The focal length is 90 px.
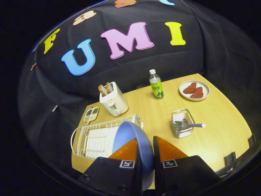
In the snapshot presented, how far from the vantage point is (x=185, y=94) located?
0.48 m

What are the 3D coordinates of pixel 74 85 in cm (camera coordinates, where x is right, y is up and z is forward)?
(-56.0, 13.8, 73.8)

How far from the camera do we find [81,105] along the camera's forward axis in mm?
923

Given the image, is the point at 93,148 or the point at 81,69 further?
the point at 81,69

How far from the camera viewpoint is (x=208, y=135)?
235 millimetres

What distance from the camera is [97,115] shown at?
66.8 cm

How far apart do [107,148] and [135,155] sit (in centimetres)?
41.3

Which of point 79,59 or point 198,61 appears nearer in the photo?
point 79,59

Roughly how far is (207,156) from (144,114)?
0.42 m

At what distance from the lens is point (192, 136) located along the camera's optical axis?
0.909 ft

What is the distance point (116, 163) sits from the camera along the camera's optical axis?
6.1 centimetres

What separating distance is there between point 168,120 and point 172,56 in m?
0.60

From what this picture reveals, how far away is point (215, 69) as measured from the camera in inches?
20.88

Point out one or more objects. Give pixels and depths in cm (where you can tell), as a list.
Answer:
- dish rack (94, 139): 47.3 cm
- blue plate (131, 137)
- tabletop (217, 128): 23.0 cm
- basket (181, 123): 34.0 cm

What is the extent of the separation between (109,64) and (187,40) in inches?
28.50

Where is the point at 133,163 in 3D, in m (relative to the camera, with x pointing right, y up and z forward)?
(-0.001, -0.069, 0.061)

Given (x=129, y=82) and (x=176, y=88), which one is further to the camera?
(x=129, y=82)

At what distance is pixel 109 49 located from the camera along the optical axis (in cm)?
56.3
